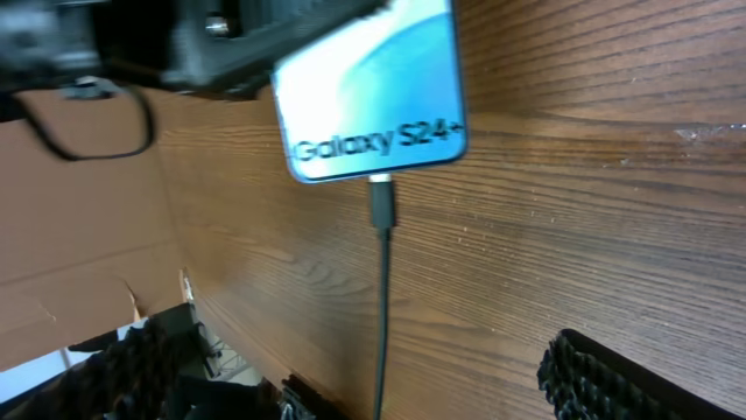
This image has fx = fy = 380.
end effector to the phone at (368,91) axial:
3.4 inches
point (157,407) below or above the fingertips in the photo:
below
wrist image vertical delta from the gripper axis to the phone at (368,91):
up by 2.0 inches
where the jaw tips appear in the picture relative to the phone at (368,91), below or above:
below
